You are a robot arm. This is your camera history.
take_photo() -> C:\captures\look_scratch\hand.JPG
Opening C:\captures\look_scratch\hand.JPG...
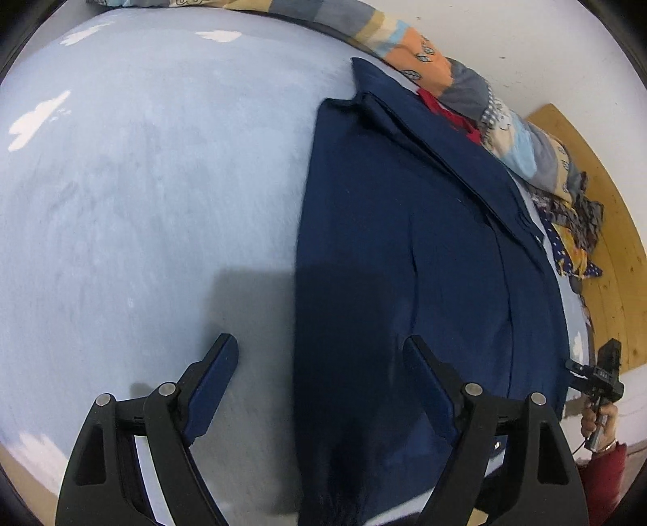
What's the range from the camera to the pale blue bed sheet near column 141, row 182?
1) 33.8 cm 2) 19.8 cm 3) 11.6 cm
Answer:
3
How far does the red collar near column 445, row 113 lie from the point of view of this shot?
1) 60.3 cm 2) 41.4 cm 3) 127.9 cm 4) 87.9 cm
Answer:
2
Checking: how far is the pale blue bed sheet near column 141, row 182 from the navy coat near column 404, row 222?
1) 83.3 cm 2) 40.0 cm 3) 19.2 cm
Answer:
3
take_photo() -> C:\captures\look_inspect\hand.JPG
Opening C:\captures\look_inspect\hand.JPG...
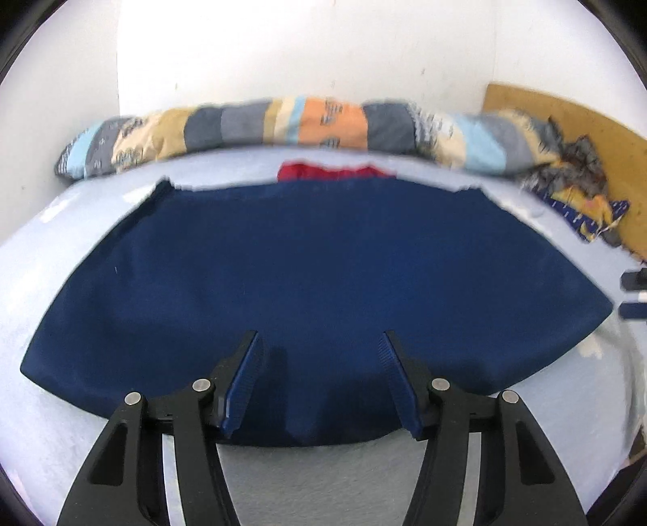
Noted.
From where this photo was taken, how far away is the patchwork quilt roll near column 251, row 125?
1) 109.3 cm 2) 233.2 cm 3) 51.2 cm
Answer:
3
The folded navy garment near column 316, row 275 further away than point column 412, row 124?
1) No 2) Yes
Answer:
1
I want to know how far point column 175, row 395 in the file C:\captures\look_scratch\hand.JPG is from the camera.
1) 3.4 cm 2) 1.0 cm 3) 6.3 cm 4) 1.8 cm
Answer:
3
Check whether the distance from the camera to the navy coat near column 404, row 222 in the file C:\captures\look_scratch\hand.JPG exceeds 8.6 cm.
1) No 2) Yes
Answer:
2
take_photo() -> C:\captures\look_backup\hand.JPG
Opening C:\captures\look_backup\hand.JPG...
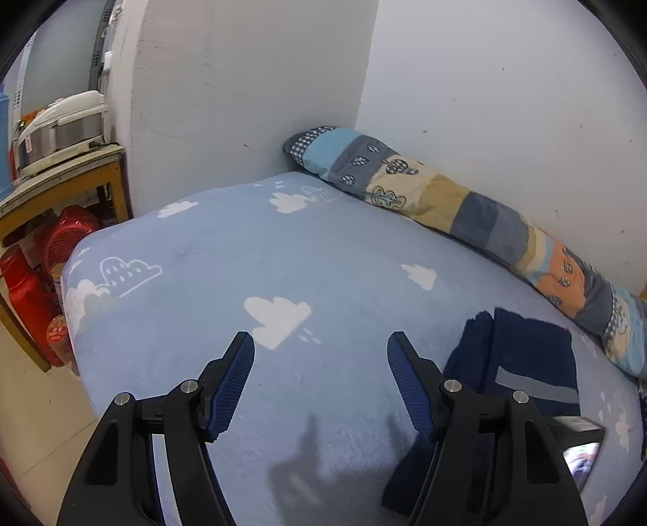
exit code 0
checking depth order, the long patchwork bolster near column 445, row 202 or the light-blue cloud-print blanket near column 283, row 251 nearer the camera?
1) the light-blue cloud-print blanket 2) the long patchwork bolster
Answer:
1
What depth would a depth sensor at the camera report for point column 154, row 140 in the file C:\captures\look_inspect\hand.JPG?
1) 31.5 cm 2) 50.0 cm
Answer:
2
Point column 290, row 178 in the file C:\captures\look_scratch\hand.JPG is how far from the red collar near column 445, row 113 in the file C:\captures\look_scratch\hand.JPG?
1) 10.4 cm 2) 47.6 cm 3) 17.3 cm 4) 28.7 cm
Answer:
2
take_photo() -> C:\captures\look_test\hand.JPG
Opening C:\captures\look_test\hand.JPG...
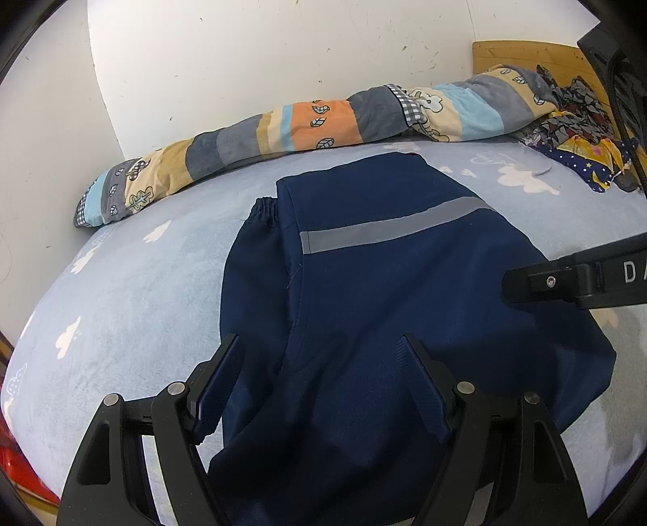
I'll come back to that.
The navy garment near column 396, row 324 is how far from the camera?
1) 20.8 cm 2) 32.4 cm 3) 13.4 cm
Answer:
3
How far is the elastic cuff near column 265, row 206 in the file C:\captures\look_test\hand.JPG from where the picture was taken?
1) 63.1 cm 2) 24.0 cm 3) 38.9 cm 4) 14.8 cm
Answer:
2
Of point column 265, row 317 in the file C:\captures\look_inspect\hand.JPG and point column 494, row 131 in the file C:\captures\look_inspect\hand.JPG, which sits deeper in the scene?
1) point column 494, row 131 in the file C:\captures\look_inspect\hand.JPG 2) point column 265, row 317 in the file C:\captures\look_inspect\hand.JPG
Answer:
1
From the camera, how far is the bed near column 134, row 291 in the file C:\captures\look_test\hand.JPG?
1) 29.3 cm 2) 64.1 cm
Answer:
1
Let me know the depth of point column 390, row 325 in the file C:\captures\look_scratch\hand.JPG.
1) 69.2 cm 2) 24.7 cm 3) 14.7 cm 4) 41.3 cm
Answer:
3
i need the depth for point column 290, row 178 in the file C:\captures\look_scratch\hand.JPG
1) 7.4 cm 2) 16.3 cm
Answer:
2
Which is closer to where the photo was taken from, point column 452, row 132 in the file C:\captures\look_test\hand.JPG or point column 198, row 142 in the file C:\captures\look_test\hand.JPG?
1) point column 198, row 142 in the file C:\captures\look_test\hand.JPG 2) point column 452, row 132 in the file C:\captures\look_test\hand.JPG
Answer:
2
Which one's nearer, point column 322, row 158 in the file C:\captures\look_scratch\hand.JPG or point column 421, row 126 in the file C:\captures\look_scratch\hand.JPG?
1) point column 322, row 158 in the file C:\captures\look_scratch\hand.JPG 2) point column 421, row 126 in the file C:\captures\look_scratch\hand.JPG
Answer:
1
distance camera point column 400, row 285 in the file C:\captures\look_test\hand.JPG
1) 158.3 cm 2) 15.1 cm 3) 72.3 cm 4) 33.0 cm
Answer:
2
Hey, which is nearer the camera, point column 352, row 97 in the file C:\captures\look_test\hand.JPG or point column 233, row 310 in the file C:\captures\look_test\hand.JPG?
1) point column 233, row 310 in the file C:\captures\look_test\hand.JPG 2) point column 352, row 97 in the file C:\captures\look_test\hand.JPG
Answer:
1
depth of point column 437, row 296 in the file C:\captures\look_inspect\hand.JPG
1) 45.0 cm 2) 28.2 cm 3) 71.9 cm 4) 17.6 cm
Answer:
4
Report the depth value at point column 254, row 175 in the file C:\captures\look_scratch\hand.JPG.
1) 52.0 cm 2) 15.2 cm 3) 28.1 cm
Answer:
2
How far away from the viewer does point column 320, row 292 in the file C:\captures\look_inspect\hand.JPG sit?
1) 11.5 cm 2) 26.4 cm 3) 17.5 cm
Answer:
3
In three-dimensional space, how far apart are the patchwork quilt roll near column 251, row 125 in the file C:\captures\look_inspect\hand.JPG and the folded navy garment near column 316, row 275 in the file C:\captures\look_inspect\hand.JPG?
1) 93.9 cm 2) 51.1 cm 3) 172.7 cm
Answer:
2
